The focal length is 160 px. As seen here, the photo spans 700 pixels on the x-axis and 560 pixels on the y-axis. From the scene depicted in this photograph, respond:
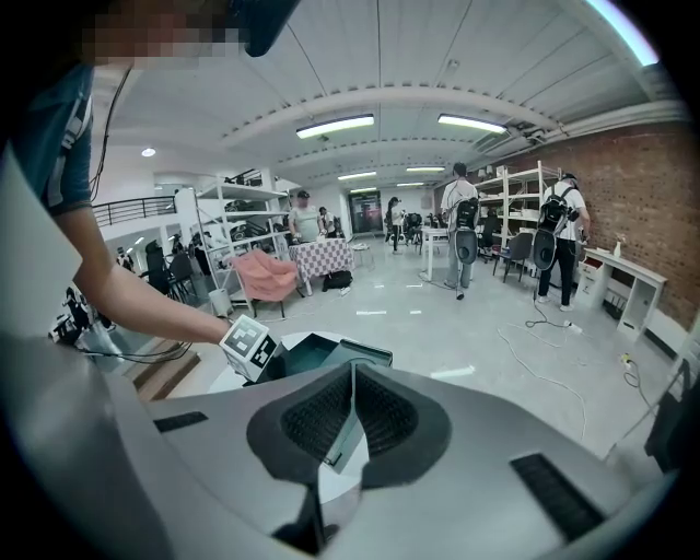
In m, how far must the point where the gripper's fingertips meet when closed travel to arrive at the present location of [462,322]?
2.24

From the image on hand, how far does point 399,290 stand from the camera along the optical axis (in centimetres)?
287.0

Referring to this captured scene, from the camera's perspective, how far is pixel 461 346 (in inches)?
57.48

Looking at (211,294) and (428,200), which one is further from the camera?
(428,200)

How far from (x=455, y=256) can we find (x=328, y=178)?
5.83 m

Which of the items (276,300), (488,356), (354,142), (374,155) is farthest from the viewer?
(374,155)

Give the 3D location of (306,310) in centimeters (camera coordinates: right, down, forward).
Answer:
(-74.8, 51.2, 259.3)

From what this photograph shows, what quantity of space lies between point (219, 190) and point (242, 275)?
1474 mm

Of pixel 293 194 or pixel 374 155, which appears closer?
pixel 374 155

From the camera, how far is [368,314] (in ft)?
7.49

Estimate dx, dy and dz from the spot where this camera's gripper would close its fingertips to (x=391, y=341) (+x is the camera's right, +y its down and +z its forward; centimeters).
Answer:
(42.3, 64.1, 161.0)

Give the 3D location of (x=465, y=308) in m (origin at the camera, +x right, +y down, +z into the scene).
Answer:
(1.581, 0.429, 2.043)

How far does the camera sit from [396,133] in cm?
351.9

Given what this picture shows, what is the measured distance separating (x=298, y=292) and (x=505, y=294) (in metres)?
3.86

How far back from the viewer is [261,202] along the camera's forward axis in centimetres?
421.3

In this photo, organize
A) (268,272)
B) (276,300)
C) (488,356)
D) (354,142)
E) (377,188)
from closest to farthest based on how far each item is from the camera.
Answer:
(488,356), (276,300), (268,272), (354,142), (377,188)

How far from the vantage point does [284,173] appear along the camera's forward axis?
5045 millimetres

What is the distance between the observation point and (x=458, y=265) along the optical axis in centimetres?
252.3

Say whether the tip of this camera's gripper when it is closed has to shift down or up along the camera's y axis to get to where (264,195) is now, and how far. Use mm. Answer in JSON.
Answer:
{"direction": "up", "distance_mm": 2096}

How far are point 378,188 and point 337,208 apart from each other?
1984 millimetres

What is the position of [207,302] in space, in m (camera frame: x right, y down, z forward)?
(-2.725, 0.448, 2.479)

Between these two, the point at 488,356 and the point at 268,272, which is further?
the point at 268,272

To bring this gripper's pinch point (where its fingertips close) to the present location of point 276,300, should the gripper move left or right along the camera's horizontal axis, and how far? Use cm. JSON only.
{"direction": "left", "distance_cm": 117.4}

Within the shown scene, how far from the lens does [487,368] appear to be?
3.716ft

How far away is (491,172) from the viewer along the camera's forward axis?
11.507 feet

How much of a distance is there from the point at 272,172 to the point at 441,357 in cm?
605.5

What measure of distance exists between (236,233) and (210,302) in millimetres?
1416
